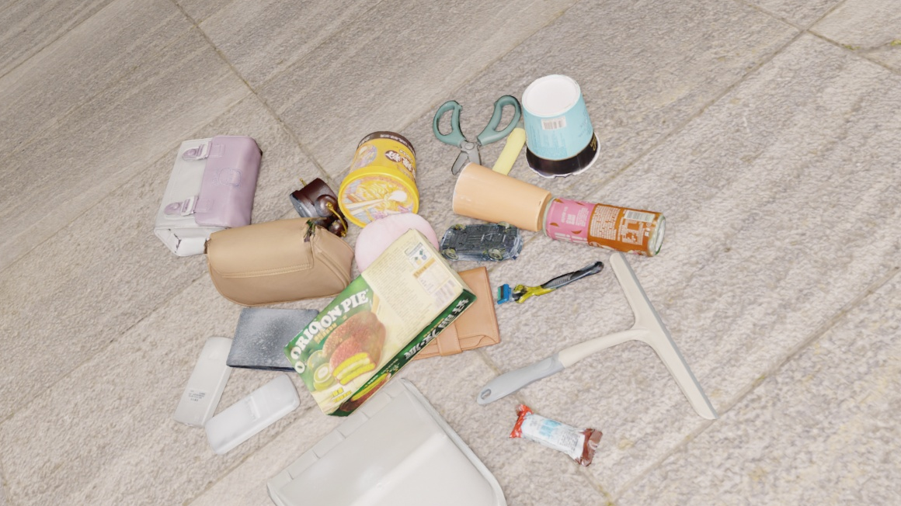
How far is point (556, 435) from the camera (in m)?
0.806
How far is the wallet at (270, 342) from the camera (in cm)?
102.3
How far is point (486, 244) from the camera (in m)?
0.976
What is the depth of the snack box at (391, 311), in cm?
91.2
